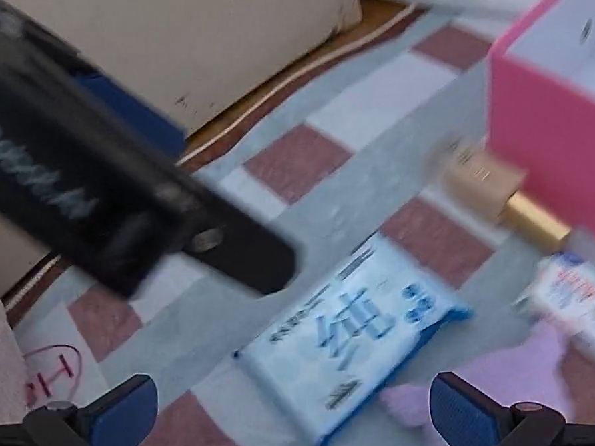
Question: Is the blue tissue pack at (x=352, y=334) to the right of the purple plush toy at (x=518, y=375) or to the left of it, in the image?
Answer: left

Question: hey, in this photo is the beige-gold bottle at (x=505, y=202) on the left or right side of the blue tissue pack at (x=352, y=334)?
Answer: right

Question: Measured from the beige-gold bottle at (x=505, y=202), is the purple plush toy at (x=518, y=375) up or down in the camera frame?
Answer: down

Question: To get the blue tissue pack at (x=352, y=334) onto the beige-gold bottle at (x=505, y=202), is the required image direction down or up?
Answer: up

